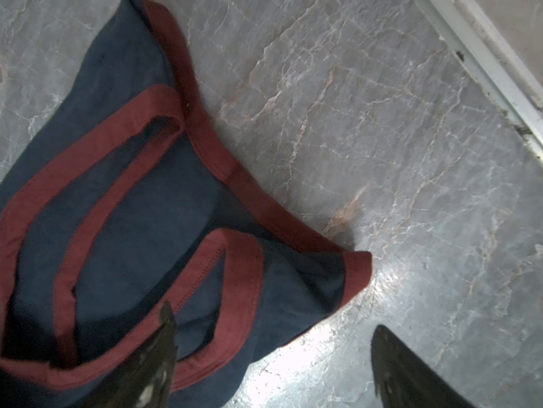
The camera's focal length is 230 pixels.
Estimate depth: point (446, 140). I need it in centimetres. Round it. It's roughly 14 centimetres from the lens.
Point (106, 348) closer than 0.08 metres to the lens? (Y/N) N
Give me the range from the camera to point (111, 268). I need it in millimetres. It's 169 millimetres away.
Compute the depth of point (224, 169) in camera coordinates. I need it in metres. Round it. Close to 0.15 metres.
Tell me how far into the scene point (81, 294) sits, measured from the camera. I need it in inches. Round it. It's about 7 inches away.
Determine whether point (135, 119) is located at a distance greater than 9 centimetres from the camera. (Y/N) Y
